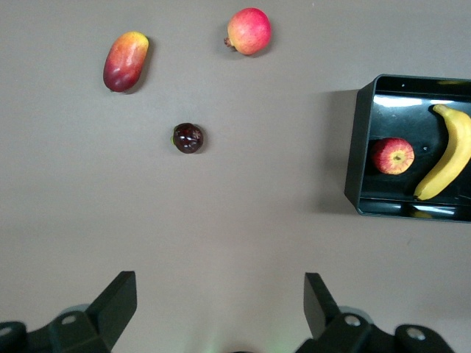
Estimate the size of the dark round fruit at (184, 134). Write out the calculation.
Physical size ≈ 6.1 cm
Edges: (176, 126), (199, 148)
Size in the image = sqrt((199 - 176)^2 + (148 - 126)^2) = 32 px
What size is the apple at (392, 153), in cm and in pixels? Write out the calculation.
Physical size ≈ 6.7 cm
Edges: (392, 137), (392, 173)
Size in the image = 173 - 137 = 36 px
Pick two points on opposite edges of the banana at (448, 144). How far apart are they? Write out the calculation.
Physical size ≈ 16.4 cm
Edges: (438, 193), (456, 110)
Size in the image = sqrt((456 - 438)^2 + (193 - 110)^2) = 85 px
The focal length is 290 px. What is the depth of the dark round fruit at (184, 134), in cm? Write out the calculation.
Depth = focal length * physical size / size in the image = 290 * 6.1 / 32 = 55.3 cm
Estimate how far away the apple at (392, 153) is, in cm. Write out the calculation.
Depth = focal length * physical size / size in the image = 290 * 6.7 / 36 = 54.0 cm
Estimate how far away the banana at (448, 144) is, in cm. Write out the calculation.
Depth = focal length * physical size / size in the image = 290 * 16.4 / 85 = 56.0 cm
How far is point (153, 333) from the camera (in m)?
0.689
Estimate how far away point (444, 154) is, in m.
0.568
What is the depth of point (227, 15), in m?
0.553
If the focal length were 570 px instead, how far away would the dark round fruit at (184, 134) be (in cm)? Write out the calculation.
Depth = focal length * physical size / size in the image = 570 * 6.1 / 32 = 108.7 cm
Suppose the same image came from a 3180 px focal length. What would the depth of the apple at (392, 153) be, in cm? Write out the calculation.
Depth = focal length * physical size / size in the image = 3180 * 6.7 / 36 = 591.8 cm
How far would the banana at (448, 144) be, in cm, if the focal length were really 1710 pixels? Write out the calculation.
Depth = focal length * physical size / size in the image = 1710 * 16.4 / 85 = 329.9 cm
